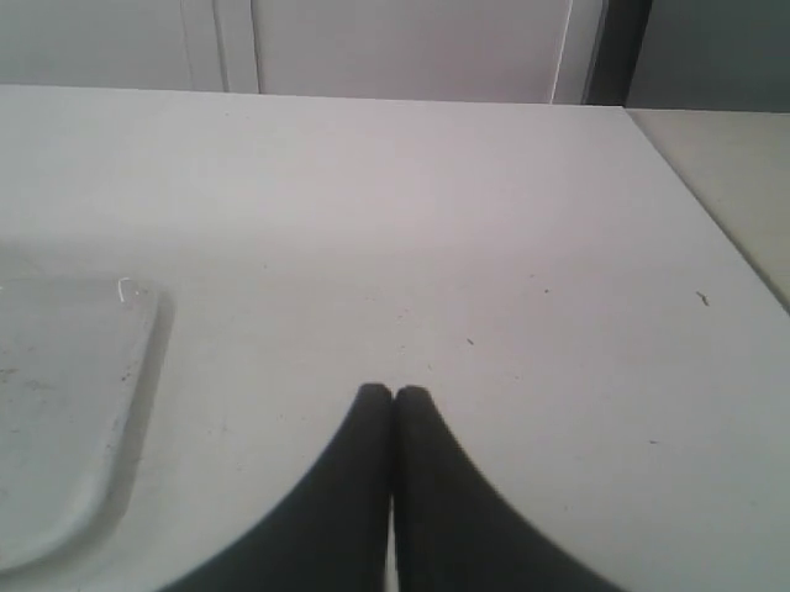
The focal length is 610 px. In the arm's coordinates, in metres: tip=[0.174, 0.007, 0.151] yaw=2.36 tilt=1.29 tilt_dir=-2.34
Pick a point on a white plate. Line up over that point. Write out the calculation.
White plate: pixel (72, 333)
Going straight down, the gripper lands: below the image
Offset right in the image: about -0.191 m
Offset up in the image: about 0.195 m
Image right, in the arm's axes = (cos(yaw), sin(yaw)) = (cos(2.36), sin(2.36)) = (-0.710, 0.704)
Image up, in the arm's axes = (-sin(yaw), cos(yaw)) = (-0.704, -0.710)
Move = offset right * image right + offset up * image up = -0.191 * (-0.710, 0.704) + 0.195 * (-0.704, -0.710) = (-0.002, -0.273) m
Target = tip + move = (0.174, 0.007) + (-0.002, -0.273) = (0.172, -0.266) m
Length of the move = sqrt((-0.002)^2 + (-0.273)^2) = 0.273 m
Lined up before the move (within 0.02 m)? 0.273 >= 0.02, so no
